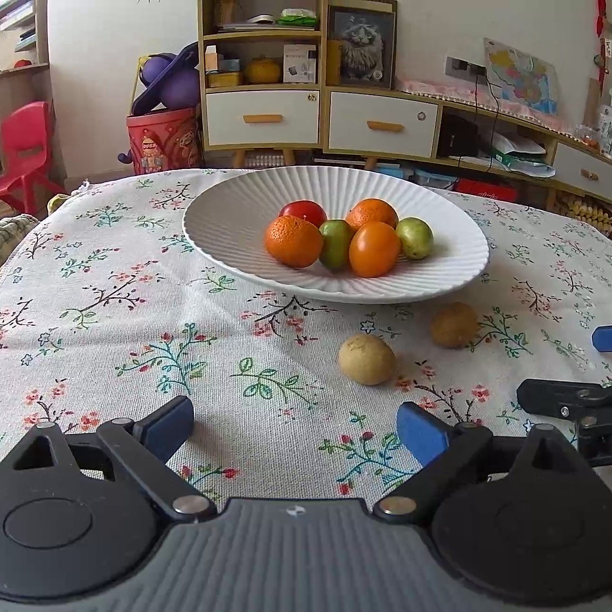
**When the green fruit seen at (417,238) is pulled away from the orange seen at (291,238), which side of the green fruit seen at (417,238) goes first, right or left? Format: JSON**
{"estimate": "right"}

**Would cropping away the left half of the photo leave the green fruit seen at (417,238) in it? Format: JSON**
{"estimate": "yes"}

